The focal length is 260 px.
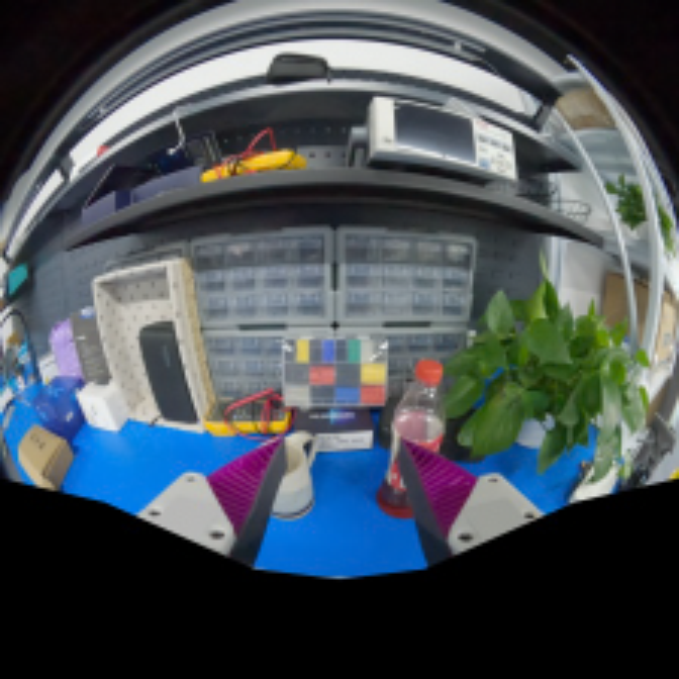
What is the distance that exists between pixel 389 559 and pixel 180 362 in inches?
18.33

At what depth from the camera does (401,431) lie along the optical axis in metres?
0.29

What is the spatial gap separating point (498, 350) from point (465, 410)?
0.11 metres

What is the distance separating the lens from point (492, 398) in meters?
0.33

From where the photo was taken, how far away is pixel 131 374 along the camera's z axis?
1.607 feet

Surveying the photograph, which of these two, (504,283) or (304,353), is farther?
(504,283)

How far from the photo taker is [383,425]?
16.83 inches

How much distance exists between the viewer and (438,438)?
0.935ft

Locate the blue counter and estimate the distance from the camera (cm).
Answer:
[341, 541], 27.6 cm

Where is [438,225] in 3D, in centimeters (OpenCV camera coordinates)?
(22.5, -26.0, 54.7)

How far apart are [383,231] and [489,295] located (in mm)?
388

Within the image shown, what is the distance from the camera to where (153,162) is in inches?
13.27

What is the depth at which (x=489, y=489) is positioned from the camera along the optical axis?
0.249ft

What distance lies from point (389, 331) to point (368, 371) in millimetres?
90

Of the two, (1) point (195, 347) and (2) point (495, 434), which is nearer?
(2) point (495, 434)

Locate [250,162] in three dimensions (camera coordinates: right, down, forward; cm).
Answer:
(-13.9, -26.8, 31.9)

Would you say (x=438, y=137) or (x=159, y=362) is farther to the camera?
(x=159, y=362)

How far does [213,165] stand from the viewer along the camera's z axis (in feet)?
1.31

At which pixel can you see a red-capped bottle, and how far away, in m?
[419,422], 0.278 m
